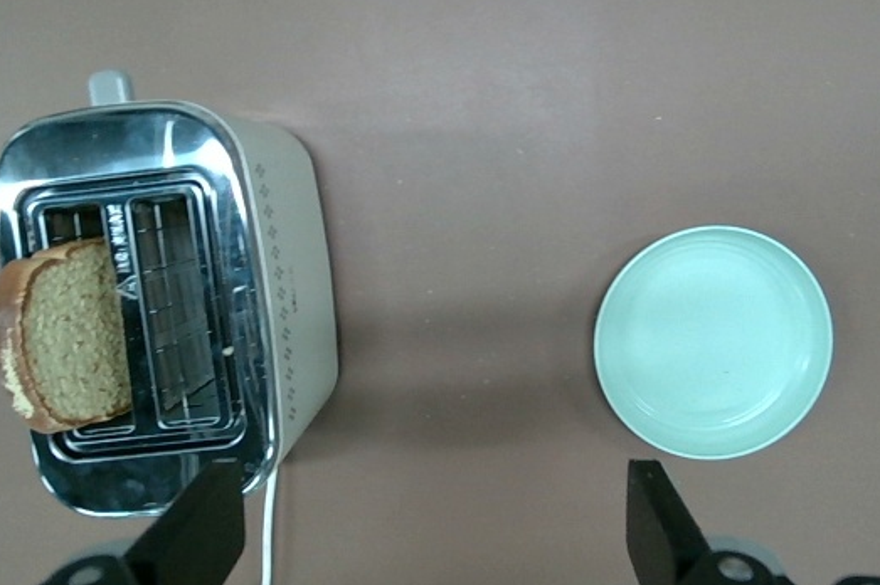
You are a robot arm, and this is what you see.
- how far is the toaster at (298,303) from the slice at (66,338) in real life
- The distance is about 13.7 cm.
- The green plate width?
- I'd estimate 20.1 cm.
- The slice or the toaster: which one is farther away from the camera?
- The toaster sits farther back.
